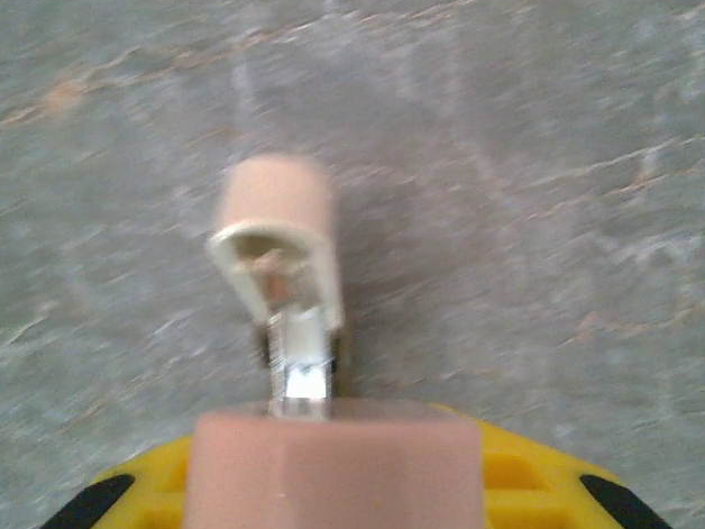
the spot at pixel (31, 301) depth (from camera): 0.153 m.
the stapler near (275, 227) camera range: 0.077 m.
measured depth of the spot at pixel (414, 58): 0.142 m.
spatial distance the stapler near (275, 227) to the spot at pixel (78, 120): 0.114 m.
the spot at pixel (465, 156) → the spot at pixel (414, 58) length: 0.036 m.
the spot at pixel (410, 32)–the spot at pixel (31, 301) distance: 0.159 m.
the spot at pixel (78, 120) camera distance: 0.147 m.
